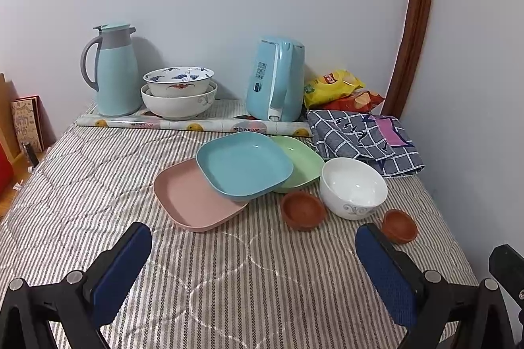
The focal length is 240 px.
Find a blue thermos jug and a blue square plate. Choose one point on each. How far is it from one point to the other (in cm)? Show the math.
Blue thermos jug: at (118, 83), depth ≈ 52.7 cm
Blue square plate: at (243, 164), depth ≈ 41.7 cm
Gap across the image ≈ 37.8 cm
Depth gap = 52.7 - 41.7 = 11.0 cm
Distance = sqrt(gap across the image^2 + depth gap^2) = sqrt(37.8^2 + 11.0^2) = 39.4 cm
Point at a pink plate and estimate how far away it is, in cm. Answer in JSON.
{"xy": [186, 195], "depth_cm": 39.0}
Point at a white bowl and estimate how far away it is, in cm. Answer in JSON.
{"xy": [352, 187], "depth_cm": 41.8}
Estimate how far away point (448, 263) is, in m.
0.308
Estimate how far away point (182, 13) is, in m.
0.565
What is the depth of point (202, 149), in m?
0.411
